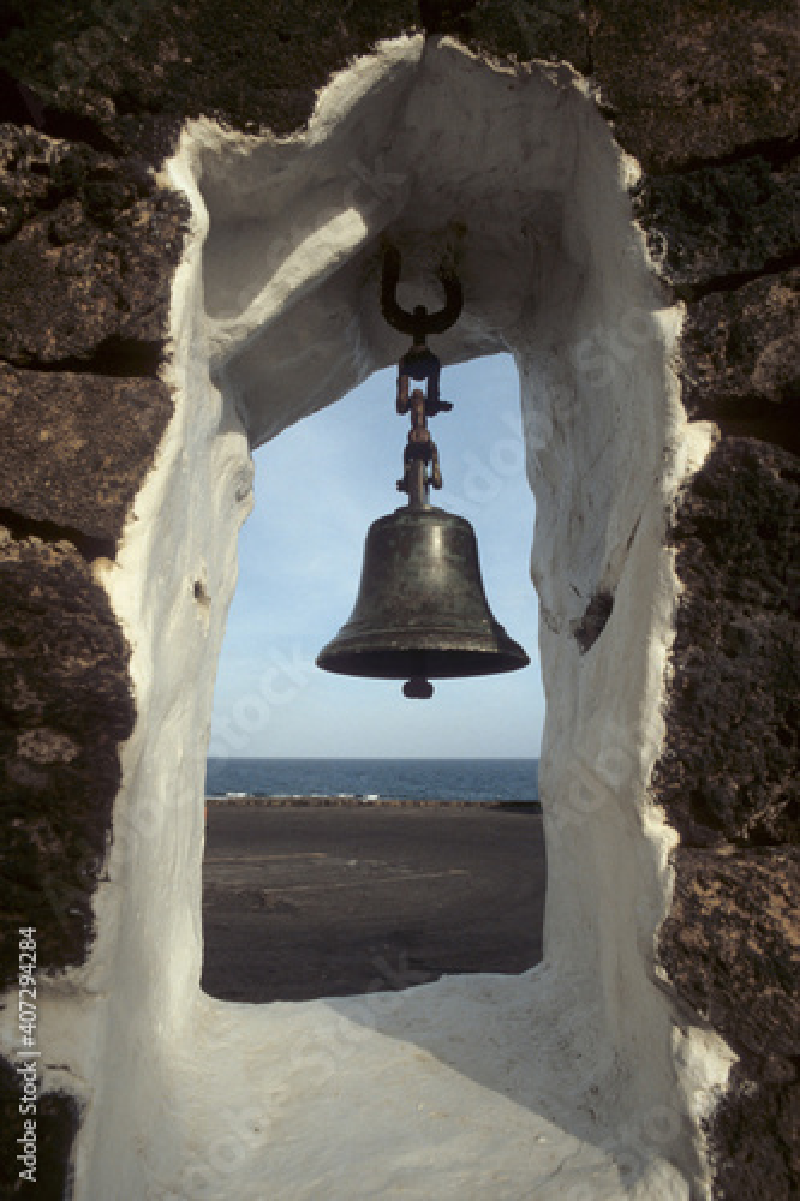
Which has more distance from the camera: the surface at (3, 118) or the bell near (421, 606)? the bell near (421, 606)
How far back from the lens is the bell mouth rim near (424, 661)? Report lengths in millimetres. roughly 1267 millimeters
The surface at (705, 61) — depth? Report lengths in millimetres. roughly 930 millimeters
